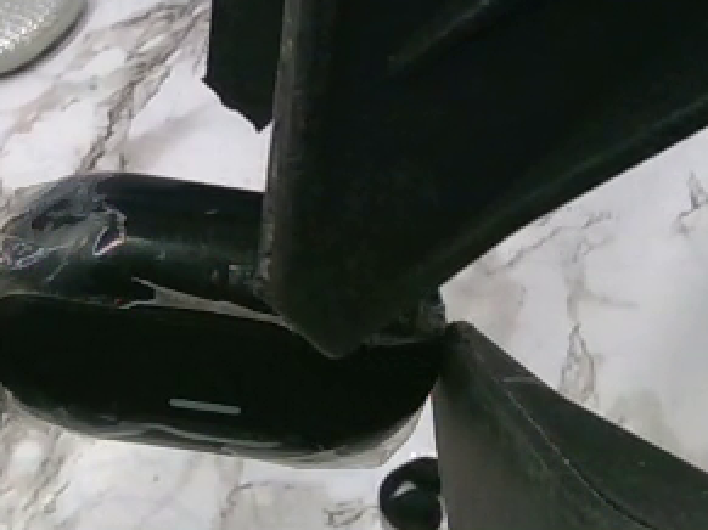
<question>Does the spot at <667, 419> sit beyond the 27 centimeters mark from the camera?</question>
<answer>Yep</answer>
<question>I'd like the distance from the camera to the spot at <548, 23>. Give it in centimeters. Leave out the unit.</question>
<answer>9.8</answer>
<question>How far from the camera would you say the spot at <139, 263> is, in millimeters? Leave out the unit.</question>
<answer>123</answer>
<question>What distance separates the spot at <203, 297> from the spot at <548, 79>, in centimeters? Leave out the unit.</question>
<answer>5.2</answer>
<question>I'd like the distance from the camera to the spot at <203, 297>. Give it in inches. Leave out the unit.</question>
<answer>4.9</answer>
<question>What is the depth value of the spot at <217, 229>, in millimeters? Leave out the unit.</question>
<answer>127</answer>
